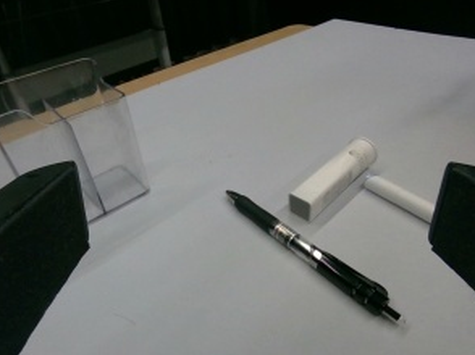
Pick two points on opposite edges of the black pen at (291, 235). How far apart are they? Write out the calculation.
True size ≈ 14.3 cm
Edge pixels: (231, 190), (403, 319)
Size in the image = sqrt((403 - 231)^2 + (319 - 190)^2) = 215 px
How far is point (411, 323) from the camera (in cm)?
18.6
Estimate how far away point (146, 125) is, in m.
0.395
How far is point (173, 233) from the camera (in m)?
0.256
